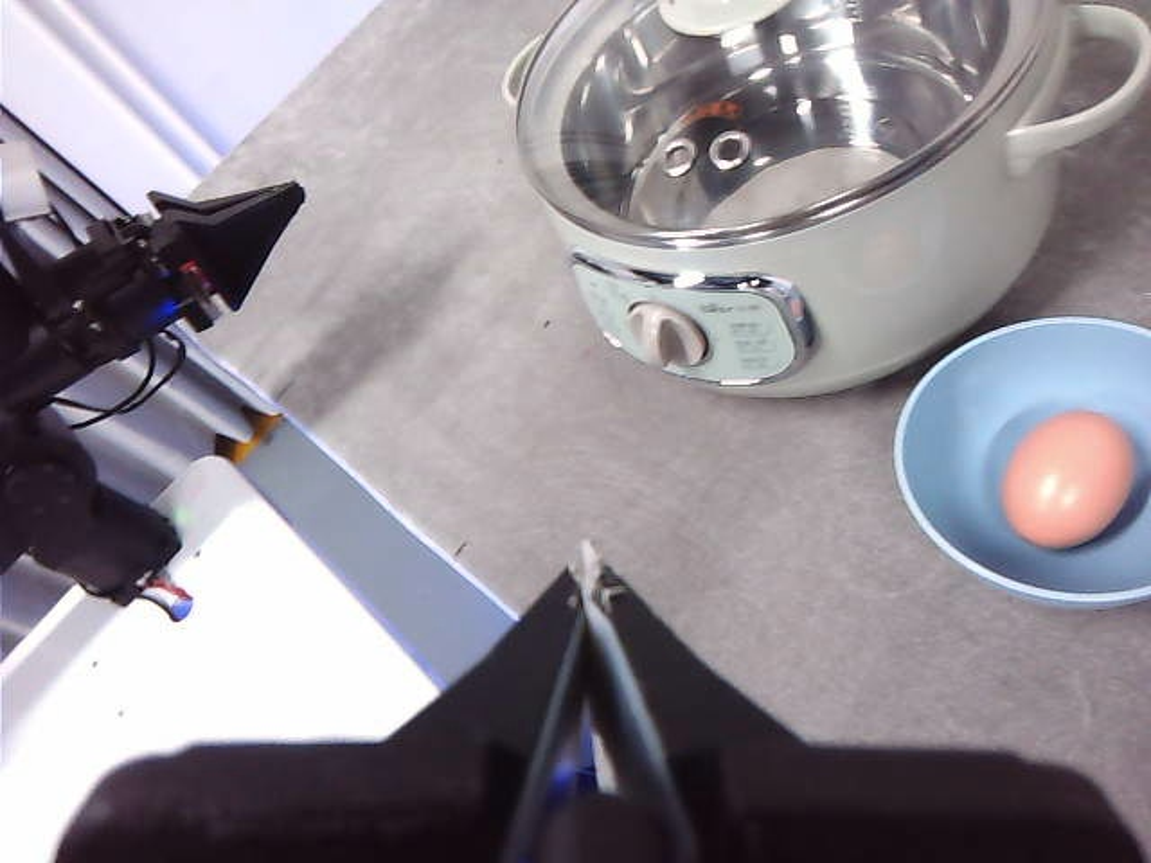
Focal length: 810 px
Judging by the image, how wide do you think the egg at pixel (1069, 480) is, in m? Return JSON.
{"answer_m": 0.058}
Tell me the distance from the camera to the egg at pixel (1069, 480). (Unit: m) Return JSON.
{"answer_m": 0.318}
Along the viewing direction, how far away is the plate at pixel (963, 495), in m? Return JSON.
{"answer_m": 0.353}
